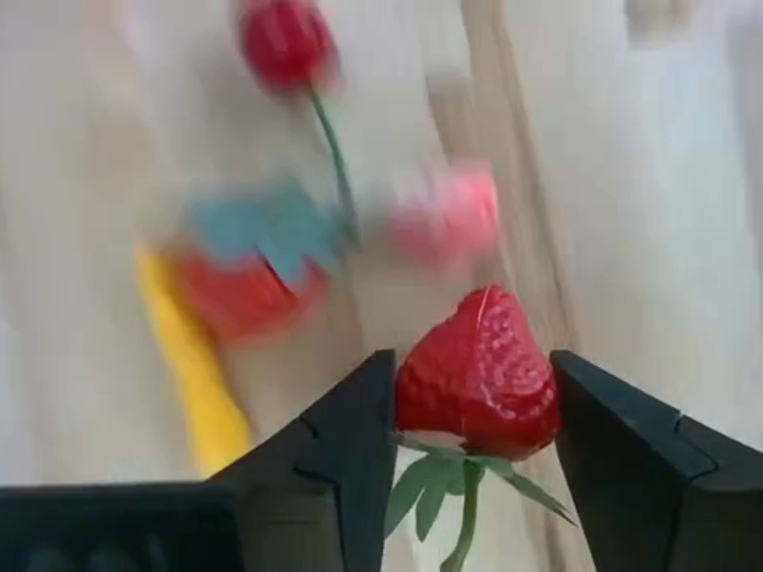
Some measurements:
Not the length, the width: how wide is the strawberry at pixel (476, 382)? Approximately 28 mm
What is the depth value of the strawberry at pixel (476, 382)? Approximately 90 mm
